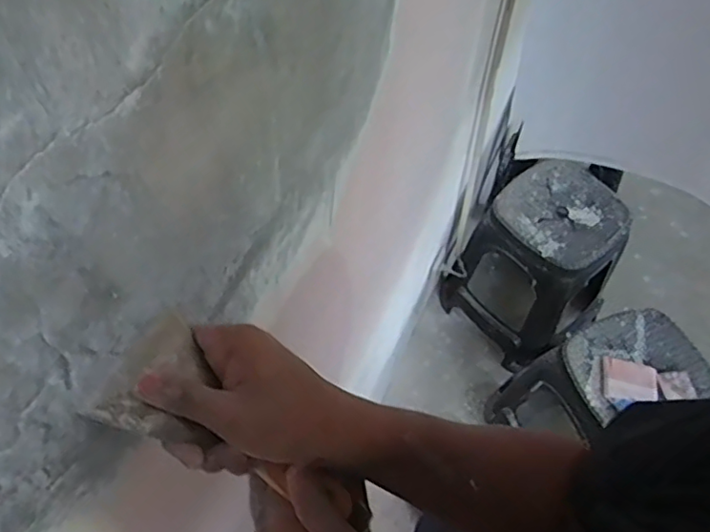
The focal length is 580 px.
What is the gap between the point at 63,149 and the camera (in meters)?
0.224

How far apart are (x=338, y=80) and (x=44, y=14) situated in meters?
0.290

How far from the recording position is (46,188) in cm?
22.4

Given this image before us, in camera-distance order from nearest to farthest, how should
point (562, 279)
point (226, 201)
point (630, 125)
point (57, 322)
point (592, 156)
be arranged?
point (57, 322) → point (226, 201) → point (630, 125) → point (592, 156) → point (562, 279)

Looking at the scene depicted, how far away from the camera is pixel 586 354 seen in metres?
1.210

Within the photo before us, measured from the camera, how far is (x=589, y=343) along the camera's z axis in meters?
1.237

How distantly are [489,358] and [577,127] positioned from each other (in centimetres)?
91.9

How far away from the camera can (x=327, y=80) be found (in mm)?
446

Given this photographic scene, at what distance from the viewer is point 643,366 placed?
3.961 ft

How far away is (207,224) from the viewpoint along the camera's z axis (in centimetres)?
35.3

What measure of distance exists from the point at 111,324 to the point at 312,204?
24.1 centimetres

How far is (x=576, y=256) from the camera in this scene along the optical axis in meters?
1.356

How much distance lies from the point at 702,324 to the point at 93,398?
2040mm

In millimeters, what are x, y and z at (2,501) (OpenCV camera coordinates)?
(-162, 109, 268)

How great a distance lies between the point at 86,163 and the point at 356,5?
27.6 cm

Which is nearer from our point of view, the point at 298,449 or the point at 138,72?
the point at 138,72

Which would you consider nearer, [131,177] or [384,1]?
[131,177]

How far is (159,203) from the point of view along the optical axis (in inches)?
11.65

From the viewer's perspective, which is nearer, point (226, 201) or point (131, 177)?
point (131, 177)

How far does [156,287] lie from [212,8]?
0.149 metres

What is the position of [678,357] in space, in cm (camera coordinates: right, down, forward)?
(67.6, 19.1, 121.8)

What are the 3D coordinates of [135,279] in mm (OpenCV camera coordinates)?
(-114, 7, 302)

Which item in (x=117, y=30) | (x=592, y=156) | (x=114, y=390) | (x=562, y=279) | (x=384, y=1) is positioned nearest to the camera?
(x=117, y=30)
